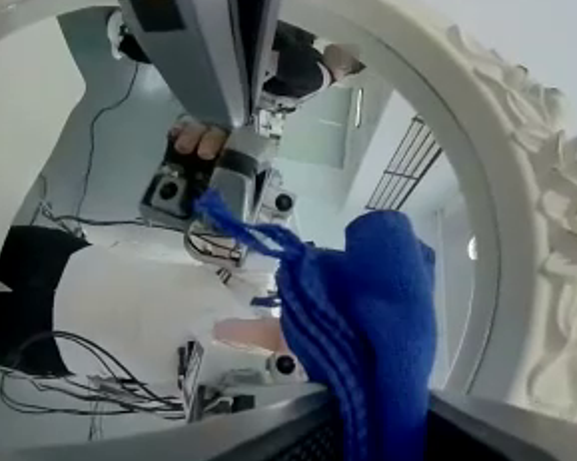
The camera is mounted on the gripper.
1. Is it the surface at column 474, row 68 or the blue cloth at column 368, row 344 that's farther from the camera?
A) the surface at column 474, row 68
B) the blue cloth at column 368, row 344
A) the surface at column 474, row 68
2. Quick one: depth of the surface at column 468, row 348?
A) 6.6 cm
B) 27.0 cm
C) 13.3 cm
C) 13.3 cm
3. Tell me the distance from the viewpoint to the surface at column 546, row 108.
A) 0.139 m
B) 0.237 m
A) 0.139 m
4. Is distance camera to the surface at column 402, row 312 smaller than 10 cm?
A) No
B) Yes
B) Yes
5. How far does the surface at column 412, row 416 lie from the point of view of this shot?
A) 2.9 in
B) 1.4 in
A) 2.9 in
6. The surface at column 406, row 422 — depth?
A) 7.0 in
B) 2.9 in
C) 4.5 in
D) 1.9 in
B) 2.9 in
